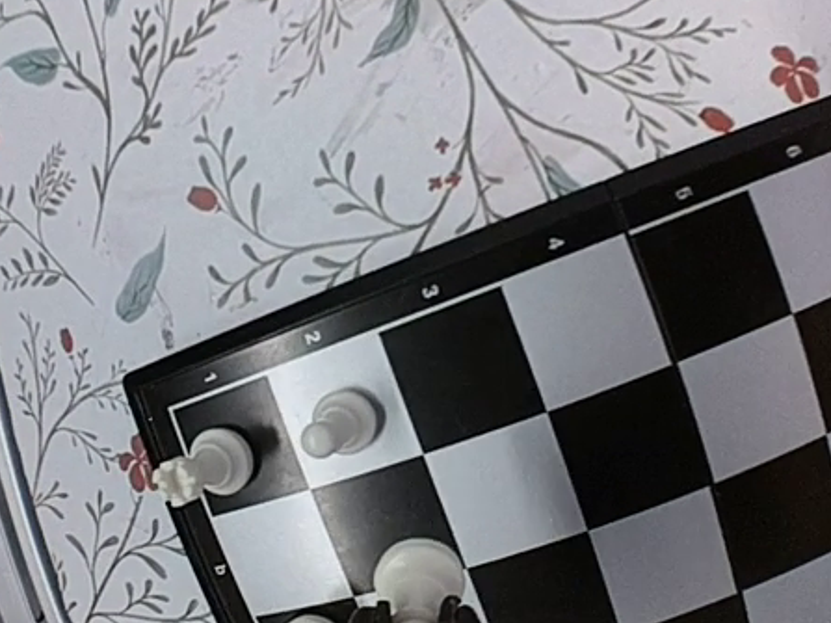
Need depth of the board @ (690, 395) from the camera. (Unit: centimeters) 13.8
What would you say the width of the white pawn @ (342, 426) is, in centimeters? 1.5
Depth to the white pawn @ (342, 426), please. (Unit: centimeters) 14.3
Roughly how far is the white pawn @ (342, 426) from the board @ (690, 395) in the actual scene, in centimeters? 8.2
